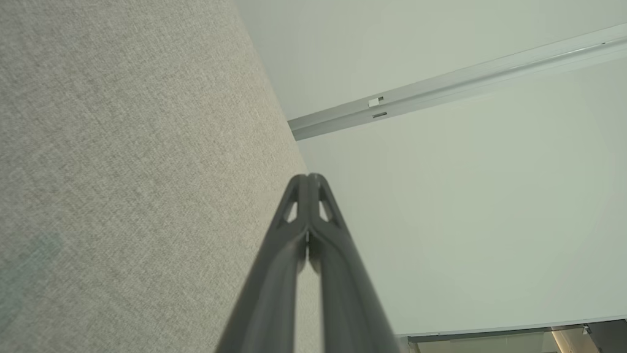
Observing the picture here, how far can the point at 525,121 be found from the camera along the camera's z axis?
0.66 m

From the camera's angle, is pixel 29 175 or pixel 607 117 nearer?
pixel 29 175

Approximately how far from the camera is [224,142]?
0.807 feet

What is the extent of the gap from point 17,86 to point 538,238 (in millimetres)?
1026

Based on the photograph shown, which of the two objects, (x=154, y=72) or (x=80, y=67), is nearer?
(x=80, y=67)

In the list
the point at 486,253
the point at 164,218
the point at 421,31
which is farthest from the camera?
the point at 486,253

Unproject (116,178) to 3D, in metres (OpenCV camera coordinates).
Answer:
(-0.101, 0.002, 0.148)

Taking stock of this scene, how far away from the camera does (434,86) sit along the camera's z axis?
0.64 m

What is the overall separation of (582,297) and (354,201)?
29.30 inches

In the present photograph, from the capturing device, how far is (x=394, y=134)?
0.72m

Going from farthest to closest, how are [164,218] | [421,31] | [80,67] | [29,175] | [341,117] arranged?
[341,117], [421,31], [164,218], [80,67], [29,175]

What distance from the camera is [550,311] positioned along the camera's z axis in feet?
3.12

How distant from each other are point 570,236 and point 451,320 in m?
0.47

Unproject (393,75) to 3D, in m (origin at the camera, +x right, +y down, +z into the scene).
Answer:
(0.167, -0.210, 0.635)

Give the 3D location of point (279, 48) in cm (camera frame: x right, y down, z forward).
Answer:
(-7.3, -27.3, 64.0)

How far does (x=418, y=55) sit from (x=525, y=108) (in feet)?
0.84

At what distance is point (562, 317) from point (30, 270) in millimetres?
1298

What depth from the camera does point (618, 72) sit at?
573 millimetres

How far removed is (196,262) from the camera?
189 mm

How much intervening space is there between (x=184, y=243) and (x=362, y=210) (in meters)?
0.72

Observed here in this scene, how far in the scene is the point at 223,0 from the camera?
302 millimetres

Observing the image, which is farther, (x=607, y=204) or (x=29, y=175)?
(x=607, y=204)

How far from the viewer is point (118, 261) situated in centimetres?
14.1
